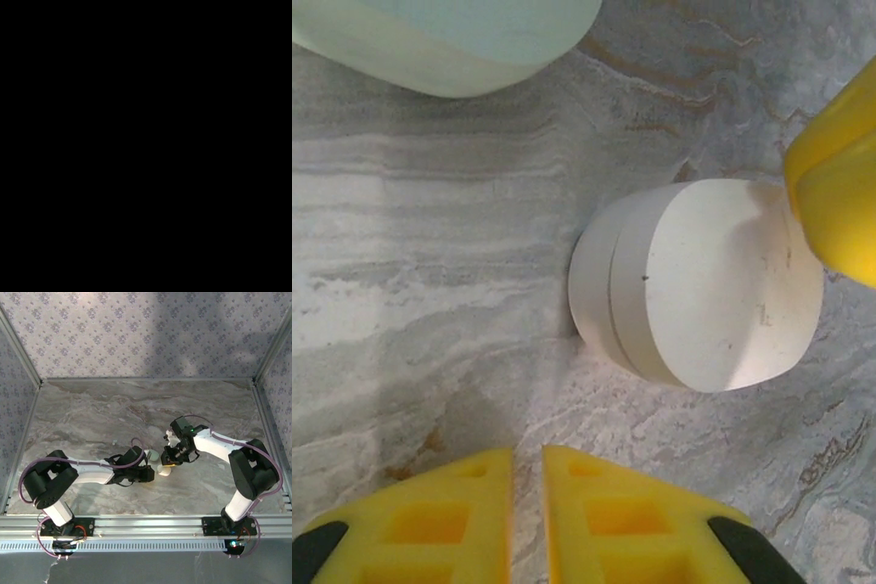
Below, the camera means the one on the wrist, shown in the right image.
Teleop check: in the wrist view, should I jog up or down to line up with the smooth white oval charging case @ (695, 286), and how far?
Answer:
3.7 cm up.
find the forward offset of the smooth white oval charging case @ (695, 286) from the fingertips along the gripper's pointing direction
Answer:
About 0.6 cm.
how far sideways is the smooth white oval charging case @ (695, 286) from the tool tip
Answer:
2.9 cm to the right.
